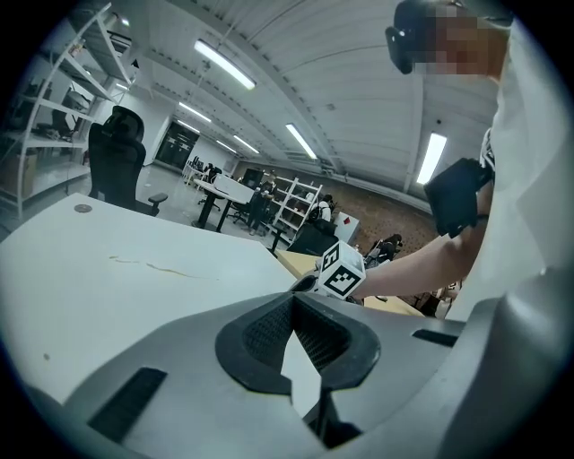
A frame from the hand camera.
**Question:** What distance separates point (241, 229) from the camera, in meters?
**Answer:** It's 3.219 meters away.

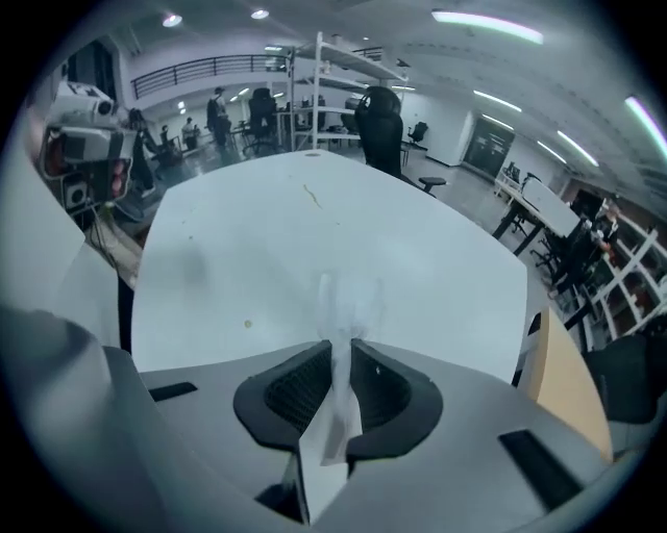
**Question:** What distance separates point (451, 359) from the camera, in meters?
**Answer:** It's 0.117 meters away.

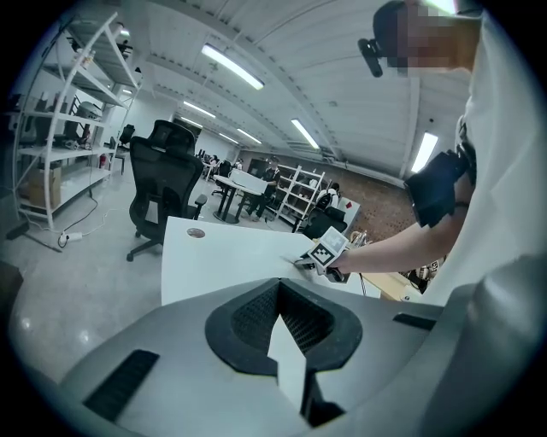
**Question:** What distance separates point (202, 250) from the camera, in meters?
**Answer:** It's 0.315 meters away.

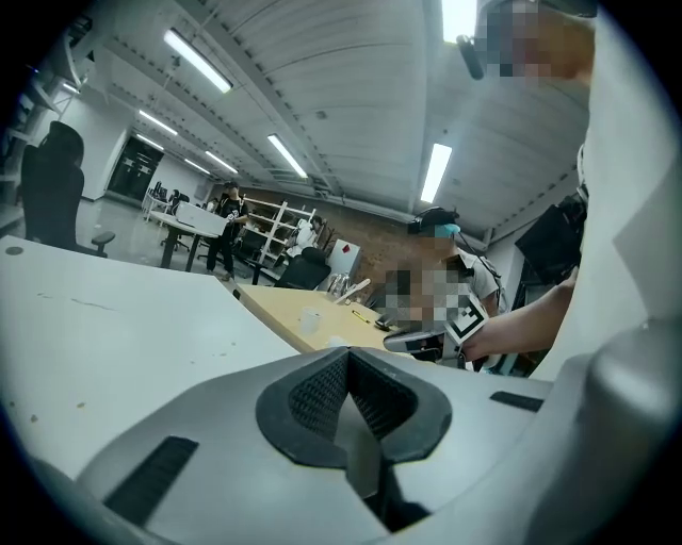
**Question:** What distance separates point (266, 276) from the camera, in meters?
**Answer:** It's 3.775 meters away.

